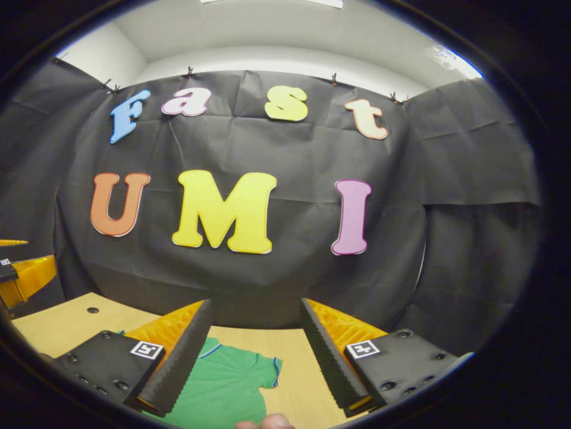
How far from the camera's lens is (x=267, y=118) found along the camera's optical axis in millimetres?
703

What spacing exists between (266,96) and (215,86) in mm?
259

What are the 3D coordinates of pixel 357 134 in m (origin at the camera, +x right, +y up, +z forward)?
(0.342, 0.404, 0.757)

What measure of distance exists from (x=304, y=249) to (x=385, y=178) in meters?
0.48

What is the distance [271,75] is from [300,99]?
0.792 ft

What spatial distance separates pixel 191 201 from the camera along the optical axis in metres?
0.59

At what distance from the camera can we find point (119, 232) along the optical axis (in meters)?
0.51

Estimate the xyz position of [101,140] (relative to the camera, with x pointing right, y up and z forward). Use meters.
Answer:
(-0.777, 0.391, 0.469)

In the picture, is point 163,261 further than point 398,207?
No

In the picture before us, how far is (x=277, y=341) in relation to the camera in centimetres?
52.1

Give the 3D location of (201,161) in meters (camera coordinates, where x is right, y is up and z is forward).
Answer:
(-0.292, 0.221, 0.612)

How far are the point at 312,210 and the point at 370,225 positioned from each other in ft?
0.81

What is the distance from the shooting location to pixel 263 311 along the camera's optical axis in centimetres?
61.3

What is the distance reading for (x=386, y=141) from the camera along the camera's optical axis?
0.76 m

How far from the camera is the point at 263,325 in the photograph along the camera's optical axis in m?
0.61

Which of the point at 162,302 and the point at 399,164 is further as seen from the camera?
the point at 399,164

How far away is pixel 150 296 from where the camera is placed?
0.52 meters

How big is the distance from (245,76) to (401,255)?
118.2cm

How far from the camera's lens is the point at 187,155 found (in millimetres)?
603

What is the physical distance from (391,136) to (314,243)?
71.7 centimetres

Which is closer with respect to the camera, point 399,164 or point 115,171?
point 115,171
